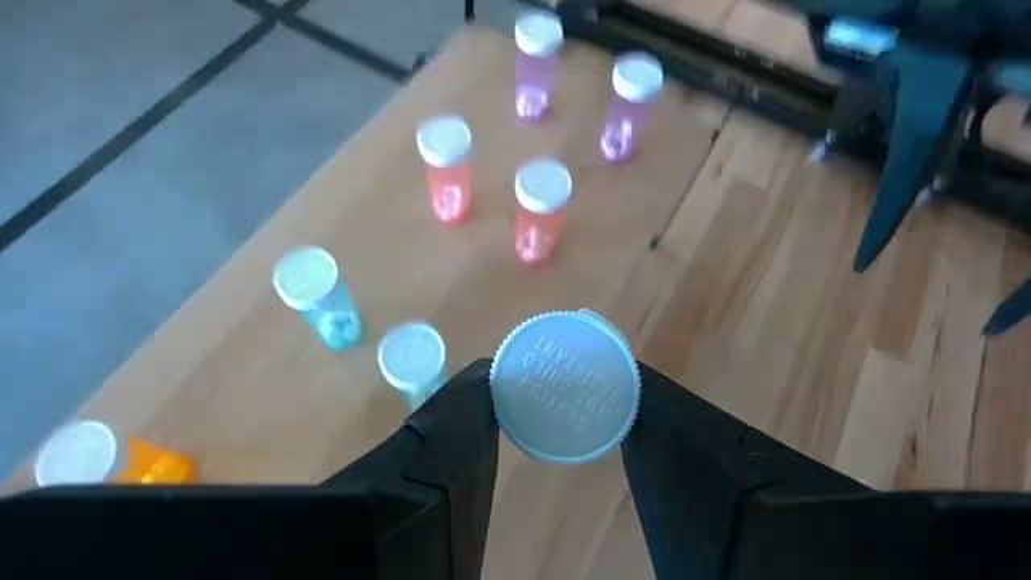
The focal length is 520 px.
Query: Grasp planning: width of the probably pale-green bottle seen at [563, 387]?
(A) 54 millimetres
(B) 26 millimetres
Result: (B)
Query: Estimate the real-world distance between the probably pale-green bottle seen at [563, 387] and the shelf seen at [774, 306].
(A) 428 millimetres
(B) 633 millimetres
Result: (A)
Query: Depth to the probably pale-green bottle seen at [563, 387], please.
(A) 138 millimetres
(B) 90 millimetres
(C) 212 millimetres
(D) 326 millimetres
Result: (B)
